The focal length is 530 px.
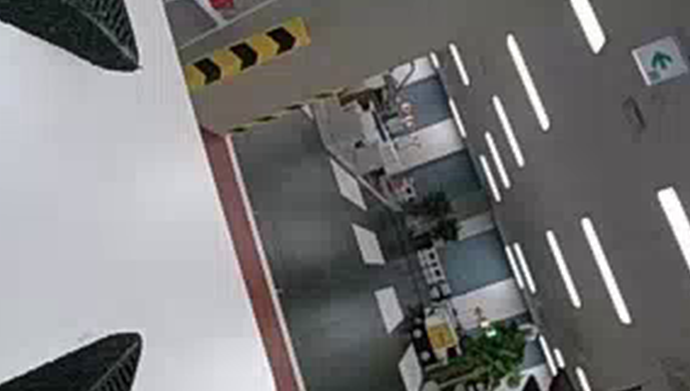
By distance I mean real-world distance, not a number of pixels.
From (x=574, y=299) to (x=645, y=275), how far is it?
135.77 inches

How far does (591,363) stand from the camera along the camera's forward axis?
348.60 inches

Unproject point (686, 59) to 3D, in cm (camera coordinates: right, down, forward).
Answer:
(188.9, -75.4, 289.0)

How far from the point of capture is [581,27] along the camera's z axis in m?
4.316

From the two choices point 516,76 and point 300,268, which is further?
point 516,76

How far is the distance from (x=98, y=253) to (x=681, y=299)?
497.9cm

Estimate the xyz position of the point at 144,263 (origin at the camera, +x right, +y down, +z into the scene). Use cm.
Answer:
(-18.6, 6.3, 49.0)

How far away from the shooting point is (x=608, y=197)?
5205mm

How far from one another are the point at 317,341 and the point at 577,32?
3.351m

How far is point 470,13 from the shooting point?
2.713m

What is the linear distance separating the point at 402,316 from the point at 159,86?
7942 millimetres

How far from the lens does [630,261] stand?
523.5cm

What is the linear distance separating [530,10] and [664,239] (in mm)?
2491

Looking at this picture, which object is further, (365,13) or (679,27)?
(679,27)

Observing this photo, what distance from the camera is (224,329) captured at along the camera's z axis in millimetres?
599

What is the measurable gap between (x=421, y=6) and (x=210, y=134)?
1455mm

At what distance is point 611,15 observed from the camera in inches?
146.28

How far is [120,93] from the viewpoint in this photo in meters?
0.561

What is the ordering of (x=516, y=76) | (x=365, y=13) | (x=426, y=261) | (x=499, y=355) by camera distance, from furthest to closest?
1. (x=426, y=261)
2. (x=499, y=355)
3. (x=516, y=76)
4. (x=365, y=13)

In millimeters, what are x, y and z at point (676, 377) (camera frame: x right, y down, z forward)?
(3080, 1694, 4827)

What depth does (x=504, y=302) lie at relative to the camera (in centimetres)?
1210.3

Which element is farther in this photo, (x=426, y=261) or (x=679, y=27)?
(x=426, y=261)

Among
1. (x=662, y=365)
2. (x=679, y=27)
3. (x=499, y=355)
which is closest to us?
(x=679, y=27)
